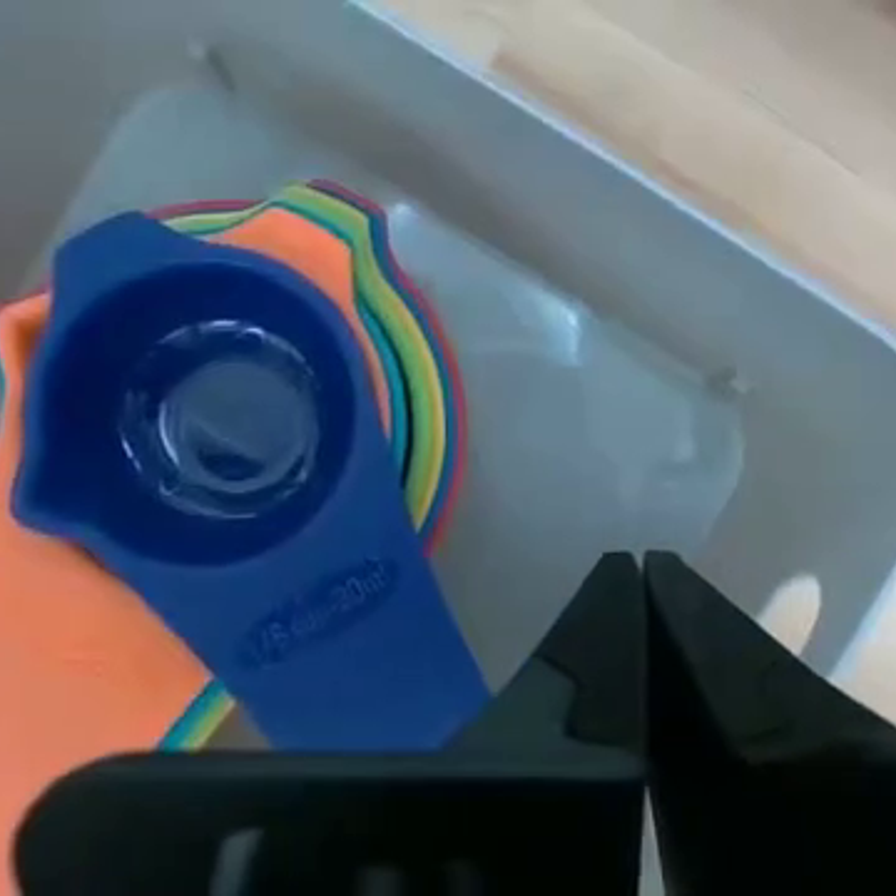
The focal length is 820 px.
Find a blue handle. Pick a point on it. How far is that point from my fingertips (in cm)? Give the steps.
Where the fingertips would meet: at (635, 594), depth ~ 10.9 cm
Blue handle: at (207, 459), depth ~ 14.1 cm
Ahead = object depth - fingertip depth = 14.1 - 10.9 = 3.2 cm
Right of the fingertips ~ -7.1 cm
Down from the fingertips ~ -1.8 cm
Straight-line distance = sqrt(ahead**2 + right**2 + down**2) = sqrt(3.2**2 + (-7.1)**2 + (-1.8)**2) = 8.0 cm
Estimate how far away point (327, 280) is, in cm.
13.9
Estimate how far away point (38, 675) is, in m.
0.132
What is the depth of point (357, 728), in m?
0.139
